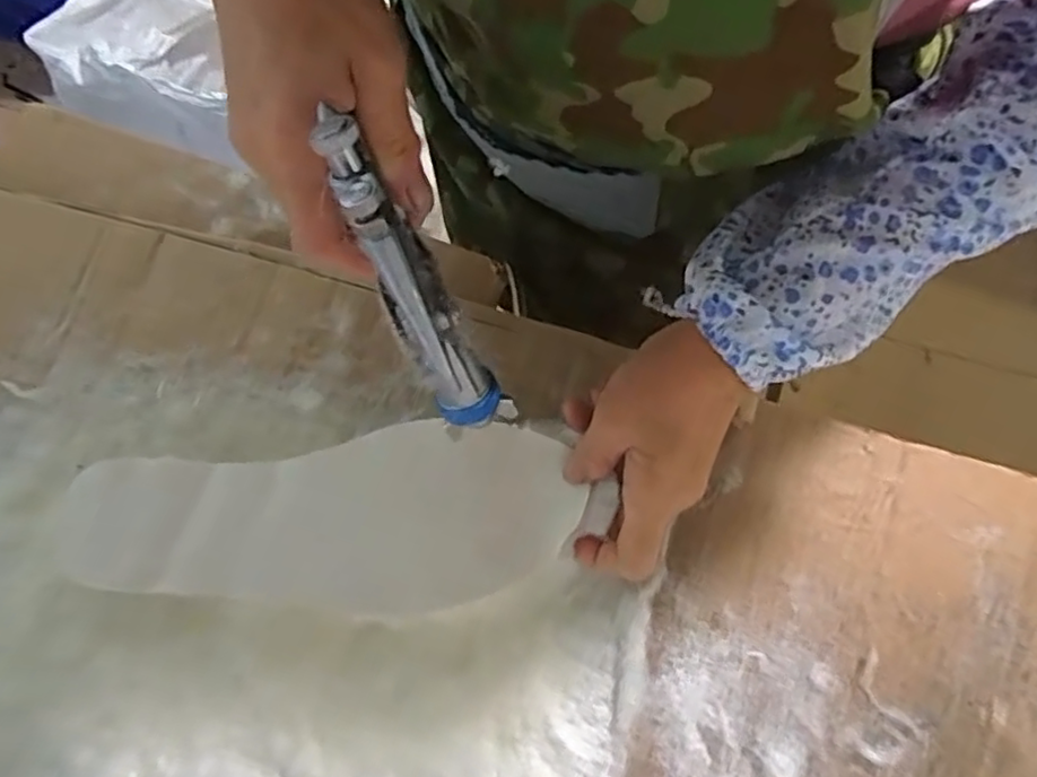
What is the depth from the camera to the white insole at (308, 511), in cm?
36.6
